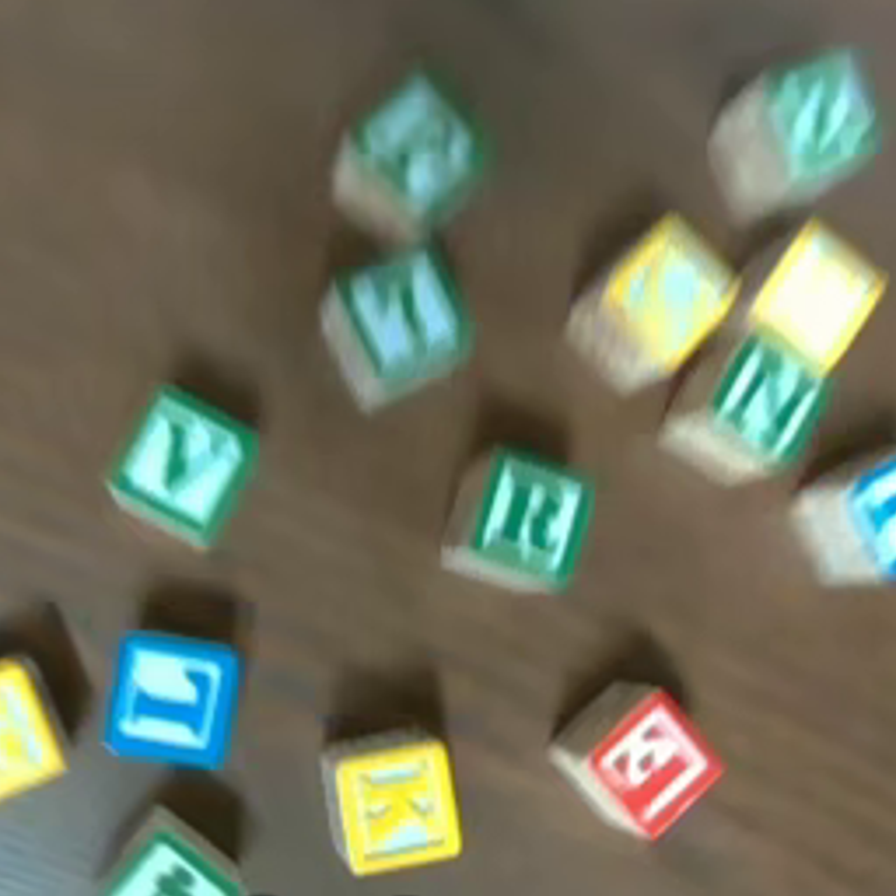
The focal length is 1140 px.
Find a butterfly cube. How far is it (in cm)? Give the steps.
Position in the image: (799, 124)
Edges: (772, 70), (814, 196)
Apparent size = √((814 - 772)² + (196 - 70)²) = 133 px
Physical size ≈ 3.8 cm
Depth = focal length · physical size / apparent size = 1140 · 3.8 / 133 = 32.6 cm
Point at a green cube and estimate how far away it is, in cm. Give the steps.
Position in the image: (187, 460)
Edges: (155, 522), (216, 412)
Apparent size = √((216 - 155)² + (522 - 412)²) = 126 px
Physical size ≈ 3.3 cm
Depth = focal length · physical size / apparent size = 1140 · 3.3 / 126 = 29.9 cm
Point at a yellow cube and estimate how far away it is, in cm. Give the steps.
Position in the image: (824, 281)
Edges: (770, 264), (859, 325)
Apparent size = √((859 - 770)² + (325 - 264)²) = 108 px
Physical size ≈ 3.2 cm
Depth = focal length · physical size / apparent size = 1140 · 3.2 / 108 = 33.8 cm
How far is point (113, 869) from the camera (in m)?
0.292
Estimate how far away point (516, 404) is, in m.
0.341
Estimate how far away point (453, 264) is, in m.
0.340
